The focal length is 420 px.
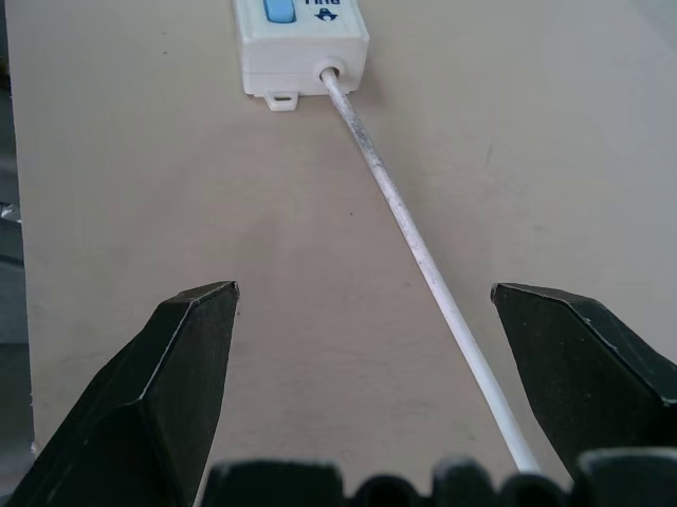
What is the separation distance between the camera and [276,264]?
18.2cm

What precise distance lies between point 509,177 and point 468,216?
0.143 ft

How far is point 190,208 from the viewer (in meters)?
0.186

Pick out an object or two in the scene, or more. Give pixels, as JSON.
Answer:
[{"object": "small blue switch", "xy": [276, 10]}]

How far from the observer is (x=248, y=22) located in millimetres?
190

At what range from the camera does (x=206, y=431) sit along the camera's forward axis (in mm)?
78

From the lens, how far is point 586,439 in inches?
2.69

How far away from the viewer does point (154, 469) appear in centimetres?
6.2

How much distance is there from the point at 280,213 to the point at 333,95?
0.067 m

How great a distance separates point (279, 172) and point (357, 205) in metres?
0.041

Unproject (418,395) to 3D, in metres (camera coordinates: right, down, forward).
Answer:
(0.034, 0.056, 0.163)

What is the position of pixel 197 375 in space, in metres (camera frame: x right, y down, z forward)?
(-0.024, 0.022, 0.074)

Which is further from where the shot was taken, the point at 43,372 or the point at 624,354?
the point at 43,372

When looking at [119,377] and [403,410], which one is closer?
[119,377]

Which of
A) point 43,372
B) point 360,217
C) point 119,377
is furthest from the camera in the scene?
point 360,217

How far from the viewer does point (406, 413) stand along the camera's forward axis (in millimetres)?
159

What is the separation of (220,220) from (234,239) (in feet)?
0.037

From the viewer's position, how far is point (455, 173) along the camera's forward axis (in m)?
0.227
